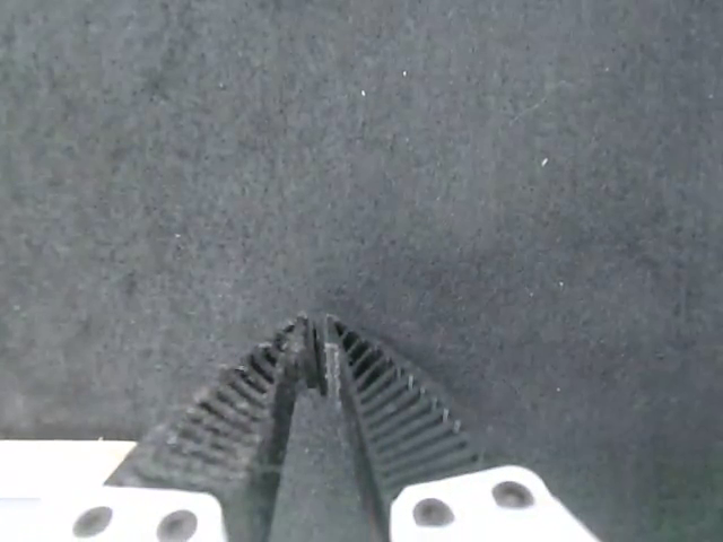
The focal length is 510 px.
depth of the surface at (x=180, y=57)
about 4.9 in
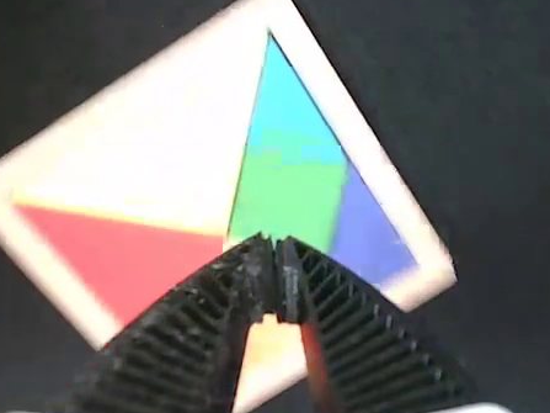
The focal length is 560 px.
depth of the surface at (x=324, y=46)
about 7.3 in
